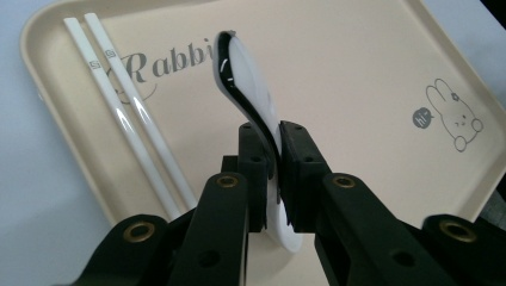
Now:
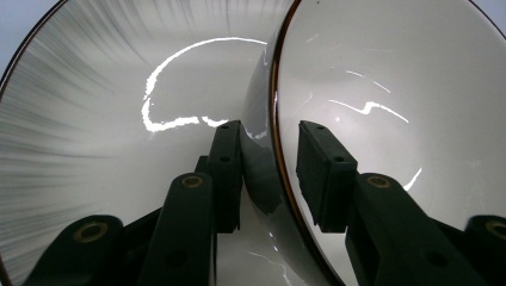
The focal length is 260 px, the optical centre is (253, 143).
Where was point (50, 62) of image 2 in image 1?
out of view
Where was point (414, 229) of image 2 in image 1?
on the gripper
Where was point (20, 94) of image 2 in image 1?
out of view
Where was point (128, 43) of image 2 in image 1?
out of view
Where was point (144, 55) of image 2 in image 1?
out of view
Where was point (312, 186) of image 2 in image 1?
on the gripper
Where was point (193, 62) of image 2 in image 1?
out of view
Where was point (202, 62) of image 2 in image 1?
out of view
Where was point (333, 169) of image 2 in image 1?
on the gripper
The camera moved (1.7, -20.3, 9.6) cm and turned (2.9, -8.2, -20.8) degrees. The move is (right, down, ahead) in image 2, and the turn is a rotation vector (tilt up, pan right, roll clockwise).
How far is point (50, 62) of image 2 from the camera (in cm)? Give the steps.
Match in image 1: out of view, so can't triangulate
Depth ≈ 8.7 cm
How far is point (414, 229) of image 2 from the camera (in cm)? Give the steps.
Match in image 1: it moves with the camera, so can't triangulate
Depth ≈ 5.1 cm
